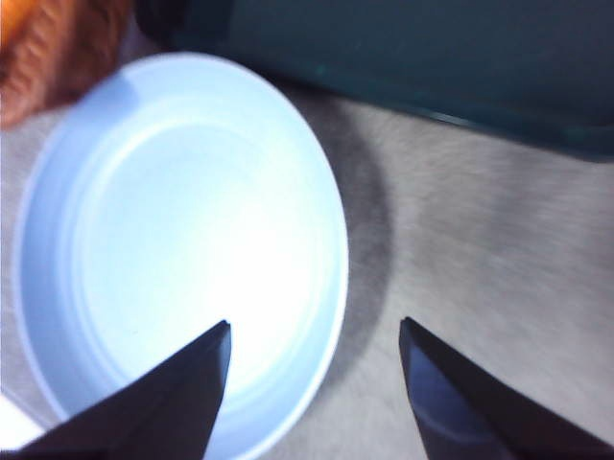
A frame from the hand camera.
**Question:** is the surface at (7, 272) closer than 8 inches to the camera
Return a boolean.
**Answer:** False

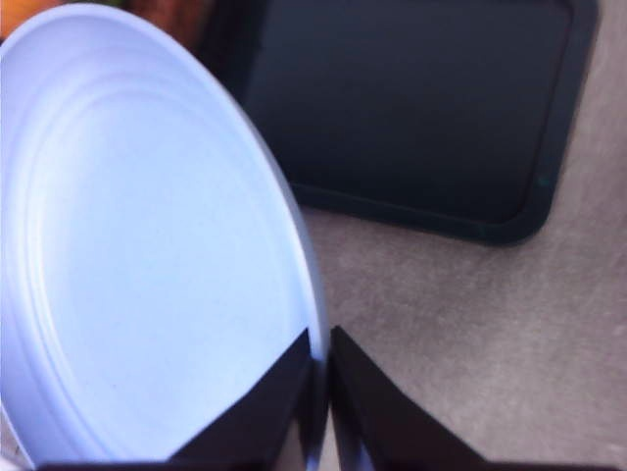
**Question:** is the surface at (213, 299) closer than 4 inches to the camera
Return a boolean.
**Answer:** False

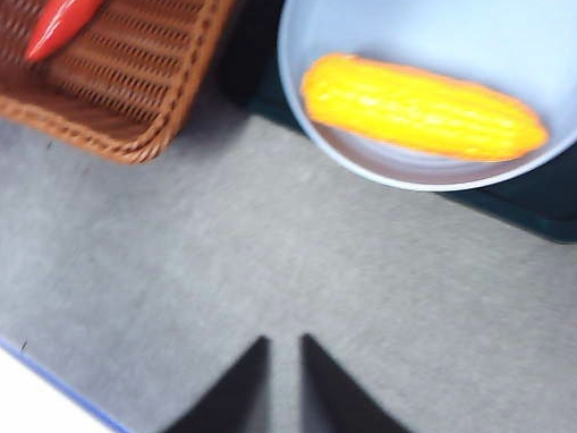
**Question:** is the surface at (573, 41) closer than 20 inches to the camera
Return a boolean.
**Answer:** True

